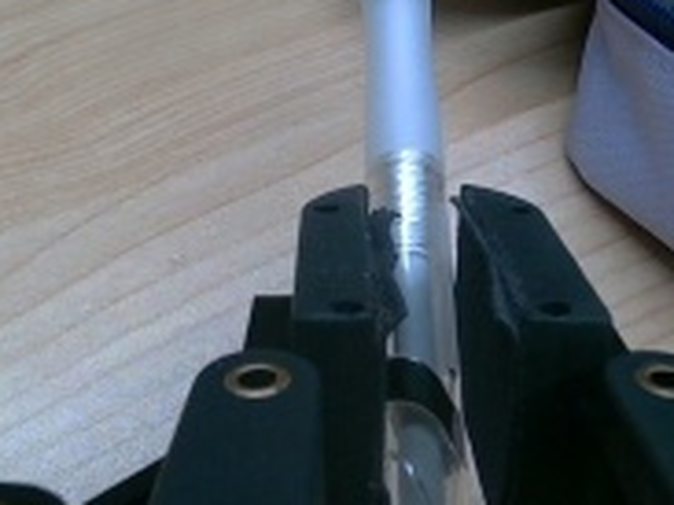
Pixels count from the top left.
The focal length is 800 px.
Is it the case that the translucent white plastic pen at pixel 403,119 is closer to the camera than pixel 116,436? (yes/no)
Yes.

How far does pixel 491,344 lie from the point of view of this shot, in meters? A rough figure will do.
0.08

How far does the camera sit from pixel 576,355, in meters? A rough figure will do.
0.07

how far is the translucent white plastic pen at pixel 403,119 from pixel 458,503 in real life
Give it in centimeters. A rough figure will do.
5

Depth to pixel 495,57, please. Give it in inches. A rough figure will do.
7

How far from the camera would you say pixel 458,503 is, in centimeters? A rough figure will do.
8

